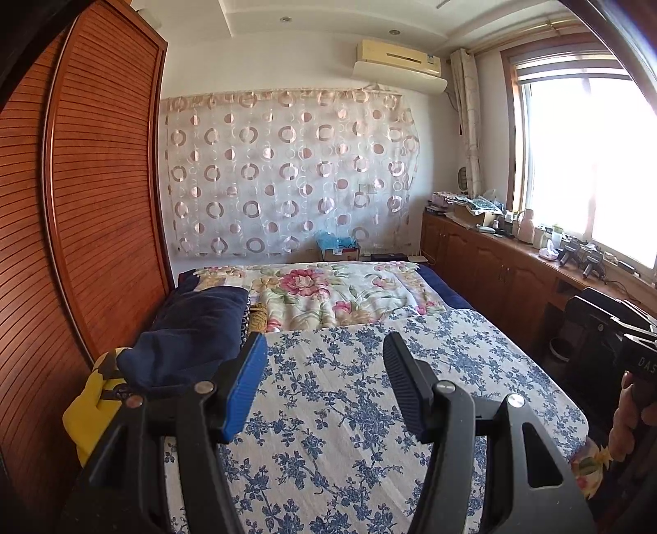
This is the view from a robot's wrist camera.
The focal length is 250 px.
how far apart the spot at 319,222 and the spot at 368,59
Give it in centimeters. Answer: 148.4 cm
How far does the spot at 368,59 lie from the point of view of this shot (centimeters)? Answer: 146.6 cm
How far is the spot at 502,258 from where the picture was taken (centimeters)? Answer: 131.3 cm
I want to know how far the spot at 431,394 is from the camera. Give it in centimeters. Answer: 7.3 cm
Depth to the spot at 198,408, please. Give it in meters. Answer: 0.064 m
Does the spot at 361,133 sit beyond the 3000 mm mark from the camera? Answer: No
